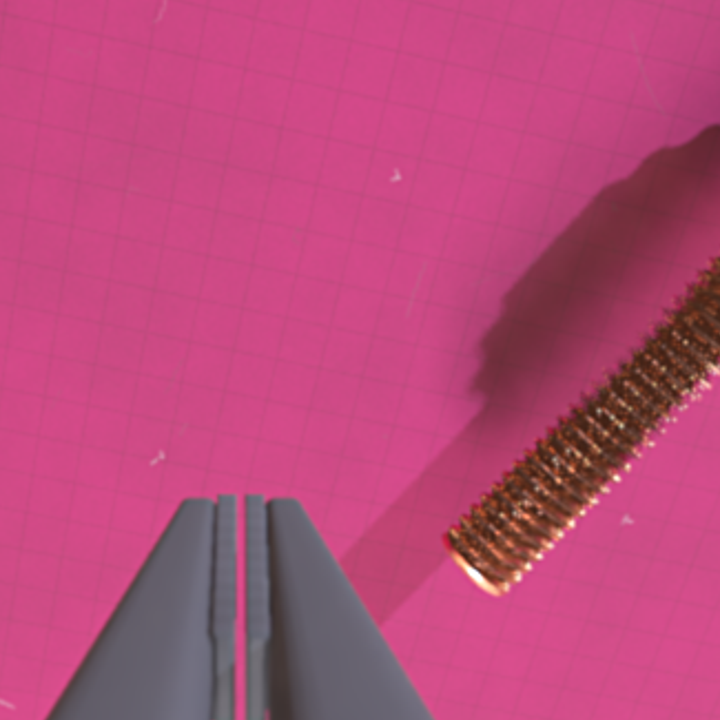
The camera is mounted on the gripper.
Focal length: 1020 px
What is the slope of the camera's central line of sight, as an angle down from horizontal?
Approx. 72°
